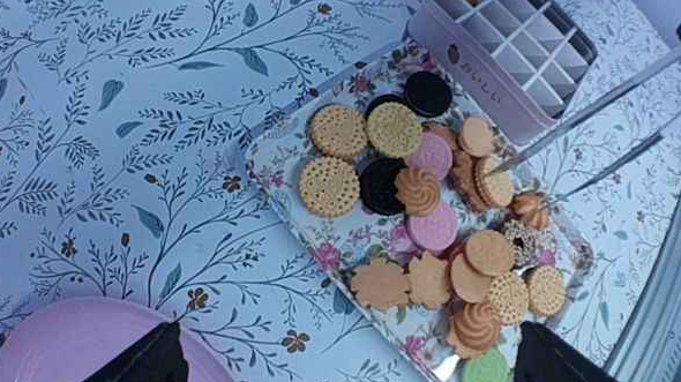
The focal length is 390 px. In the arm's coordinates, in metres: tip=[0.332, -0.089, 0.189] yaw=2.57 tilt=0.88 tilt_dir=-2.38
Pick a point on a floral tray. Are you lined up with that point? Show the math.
Floral tray: pixel (343, 242)
Going straight down, the gripper lands at: (279, 323)
Error right in the picture ≈ 0.046 m
Error up in the picture ≈ 0.062 m
Picture right, in the arm's axes = (cos(yaw), sin(yaw)) = (cos(2.57), sin(2.57)) = (-0.841, 0.541)
Picture up, in the arm's axes = (-sin(yaw), cos(yaw)) = (-0.541, -0.841)
Move = error right * picture right + error up * picture up = 0.046 * (-0.841, 0.541) + 0.062 * (-0.541, -0.841) = (-0.072, -0.027) m
Goal = tip + move = (0.332, -0.089) + (-0.072, -0.027) = (0.260, -0.116) m
Length of the move = sqrt((-0.072)^2 + (-0.027)^2) = 0.077 m
Lined up (within 0.02 m)? 0.077 >= 0.02, so no
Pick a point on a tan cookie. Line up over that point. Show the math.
Tan cookie: pixel (327, 184)
Going straight down, the gripper lands at: (279, 323)
Error right in the picture ≈ 0.031 m
Error up in the picture ≈ 0.104 m
Picture right, in the arm's axes = (cos(yaw), sin(yaw)) = (cos(2.57), sin(2.57)) = (-0.841, 0.541)
Picture up, in the arm's axes = (-sin(yaw), cos(yaw)) = (-0.541, -0.841)
Move = error right * picture right + error up * picture up = 0.031 * (-0.841, 0.541) + 0.104 * (-0.541, -0.841) = (-0.082, -0.071) m
Goal = tip + move = (0.332, -0.089) + (-0.082, -0.071) = (0.250, -0.160) m
Length of the move = sqrt((-0.082)^2 + (-0.071)^2) = 0.108 m
Lined up before the move (within 0.02 m)? 0.108 >= 0.02, so no
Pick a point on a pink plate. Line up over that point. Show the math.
Pink plate: pixel (70, 337)
Going straight down, the gripper lands at: (279, 323)
Error right in the picture ≈ -0.149 m
Error up in the picture ≈ -0.026 m
Picture right, in the arm's axes = (cos(yaw), sin(yaw)) = (cos(2.57), sin(2.57)) = (-0.841, 0.541)
Picture up, in the arm's axes = (-sin(yaw), cos(yaw)) = (-0.541, -0.841)
Move = error right * picture right + error up * picture up = -0.149 * (-0.841, 0.541) + (-0.026) * (-0.541, -0.841) = (0.139, -0.059) m
Goal = tip + move = (0.332, -0.089) + (0.139, -0.059) = (0.471, -0.148) m
Length of the move = sqrt(0.139^2 + (-0.059)^2) = 0.151 m
Lined up before the move (within 0.02 m)? 0.151 >= 0.02, so no
